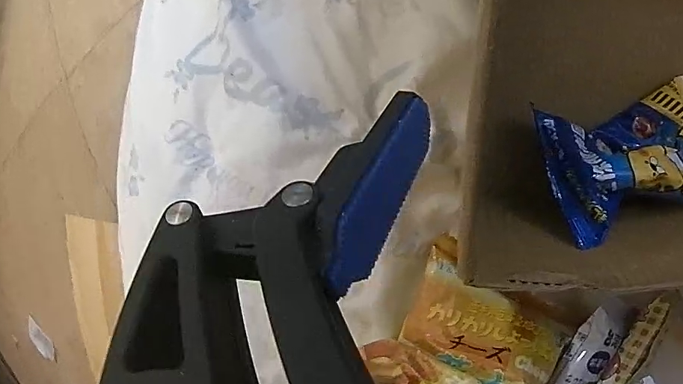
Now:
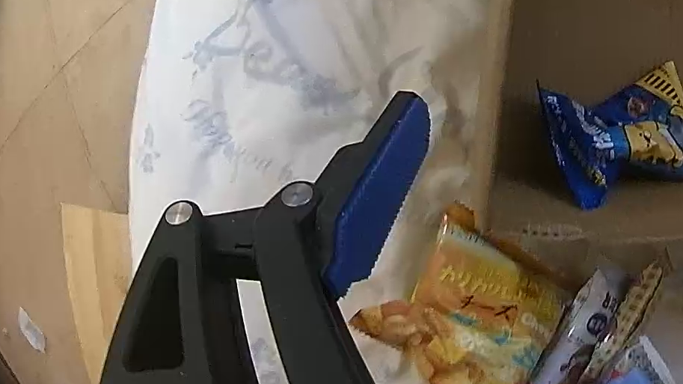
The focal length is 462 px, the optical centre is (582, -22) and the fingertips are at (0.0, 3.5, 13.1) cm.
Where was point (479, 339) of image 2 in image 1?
out of view
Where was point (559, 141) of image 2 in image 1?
[555, 171]
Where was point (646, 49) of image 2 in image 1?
[652, 61]
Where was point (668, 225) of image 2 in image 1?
[675, 268]
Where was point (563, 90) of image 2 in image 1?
[560, 112]
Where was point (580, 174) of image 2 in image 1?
[578, 208]
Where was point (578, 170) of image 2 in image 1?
[576, 204]
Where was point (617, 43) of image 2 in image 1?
[620, 56]
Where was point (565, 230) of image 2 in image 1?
[558, 280]
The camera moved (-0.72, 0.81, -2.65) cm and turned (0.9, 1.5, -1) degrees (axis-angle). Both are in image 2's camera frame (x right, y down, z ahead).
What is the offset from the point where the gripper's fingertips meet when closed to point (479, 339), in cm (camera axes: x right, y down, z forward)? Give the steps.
In image 1: out of view, so can't triangulate
Depth by eye: about 14.9 cm
Right of the camera: about -4.4 cm
Down from the camera: about 15.5 cm
From the fingertips = (right, down, depth) - fingertips = (-4.4, 15.5, 14.9) - (0.0, 3.5, 13.1) = (-4.4, 12.0, 1.8) cm
Would the fingertips close on that exact spot? no
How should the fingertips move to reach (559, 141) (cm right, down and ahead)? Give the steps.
In image 1: (555, 171)
Lens distortion: too large to triangulate
Depth by eye: about 21.8 cm
Right of the camera: about -1.2 cm
Down from the camera: about 8.1 cm
From the fingertips = (right, down, depth) - fingertips = (-1.2, 8.1, 21.8) - (0.0, 3.5, 13.1) = (-1.2, 4.6, 8.7) cm
Would the fingertips close on that exact spot? no
